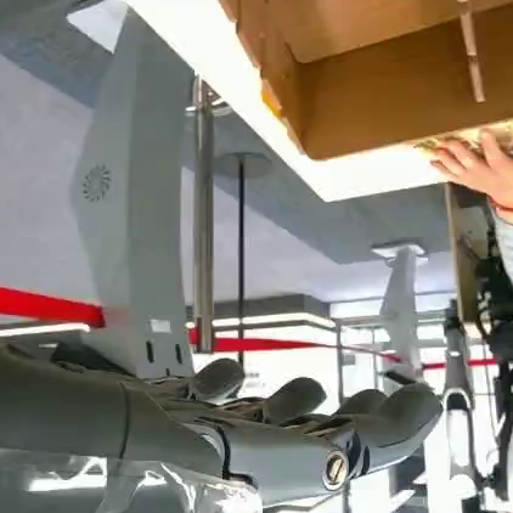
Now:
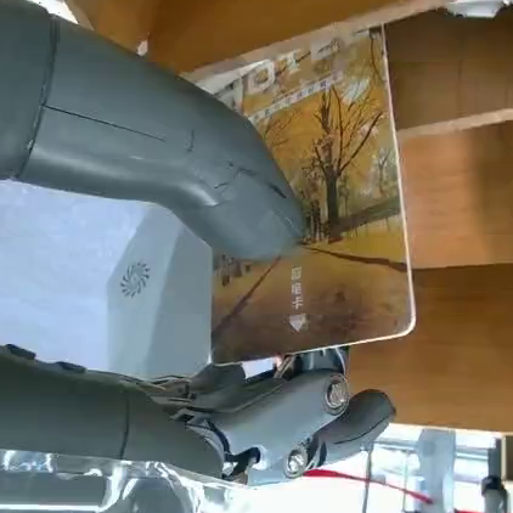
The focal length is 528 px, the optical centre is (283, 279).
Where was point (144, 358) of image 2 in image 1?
[122, 255]
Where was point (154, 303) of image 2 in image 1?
[121, 202]
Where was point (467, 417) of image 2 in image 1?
[428, 129]
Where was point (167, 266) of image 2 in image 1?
[125, 166]
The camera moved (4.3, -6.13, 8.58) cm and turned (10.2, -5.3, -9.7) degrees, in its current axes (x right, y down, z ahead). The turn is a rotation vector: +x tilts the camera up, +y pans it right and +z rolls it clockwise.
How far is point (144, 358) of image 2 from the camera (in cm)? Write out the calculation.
Match in image 1: (122, 255)
Lens distortion: small
Without the rotation = (122, 255) rotated by (-10.2, 5.3, 9.7) degrees = (172, 326)
Shift in y = 326 - 358 = -32 px
Pixels from centre = 326 - 279 = 47 px
Depth = (focal length × move down - pixels from centre × move ahead) / shift = (528 × (-6.13) - 47 × 8.58) / (-32) = (-3236.64 - 403.26) / (-32) = -3639.9 / (-32) = 113.7 cm
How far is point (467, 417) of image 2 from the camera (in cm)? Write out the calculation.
Match in image 1: (428, 129)
Lens distortion: small
Without the rotation = (428, 129) rotated by (-10.2, 5.3, 9.7) degrees = (492, 254)
Shift in y = 254 - 417 = -163 px
Pixels from centre = 254 - 279 = -25 px
Depth = (focal length × move down - pixels from centre × move ahead) / shift = (528 × (-6.13) - (-25) × 8.58) / (-163) = (-3236.64 - (-214.5)) / (-163) = -3022.14 / (-163) = 18.5 cm
